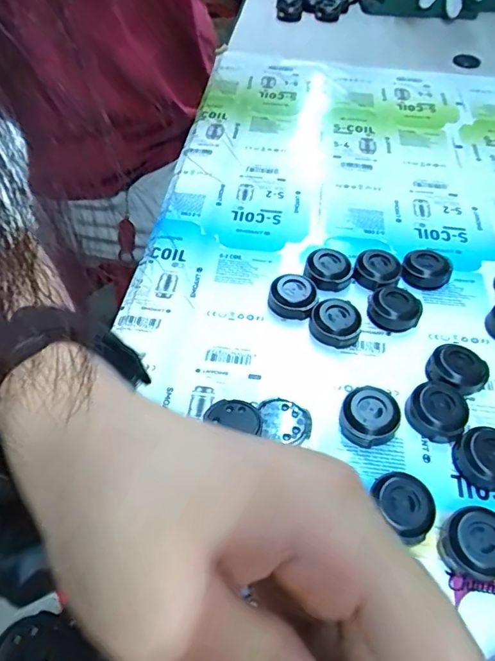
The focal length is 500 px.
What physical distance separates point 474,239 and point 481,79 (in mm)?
289

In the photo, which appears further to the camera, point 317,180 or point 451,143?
point 451,143

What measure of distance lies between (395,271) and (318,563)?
0.26 m

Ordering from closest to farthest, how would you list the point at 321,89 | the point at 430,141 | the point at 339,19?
the point at 430,141
the point at 321,89
the point at 339,19

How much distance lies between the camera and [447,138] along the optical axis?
1.535 ft

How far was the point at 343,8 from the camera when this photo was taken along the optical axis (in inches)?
26.74

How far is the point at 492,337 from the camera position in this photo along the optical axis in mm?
304

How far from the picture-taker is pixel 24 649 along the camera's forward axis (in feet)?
0.62

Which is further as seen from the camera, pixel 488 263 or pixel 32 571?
pixel 488 263

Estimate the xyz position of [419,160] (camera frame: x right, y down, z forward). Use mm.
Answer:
(149, -148, 433)

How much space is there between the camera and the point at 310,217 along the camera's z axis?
14.89 inches

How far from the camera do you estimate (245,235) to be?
0.36 meters

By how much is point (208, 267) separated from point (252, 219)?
62 millimetres

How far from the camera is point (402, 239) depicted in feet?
1.20

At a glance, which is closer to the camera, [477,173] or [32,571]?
[32,571]

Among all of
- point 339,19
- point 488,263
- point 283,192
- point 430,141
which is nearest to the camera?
point 488,263

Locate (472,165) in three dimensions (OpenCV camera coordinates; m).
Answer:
(0.196, -0.143, 0.433)

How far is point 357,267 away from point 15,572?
25.2cm

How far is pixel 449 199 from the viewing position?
395 mm

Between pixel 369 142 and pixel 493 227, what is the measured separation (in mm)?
139

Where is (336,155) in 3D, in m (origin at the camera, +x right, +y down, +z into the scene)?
(0.077, -0.152, 0.433)

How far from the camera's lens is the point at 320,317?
0.30 m

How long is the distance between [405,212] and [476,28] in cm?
44.4
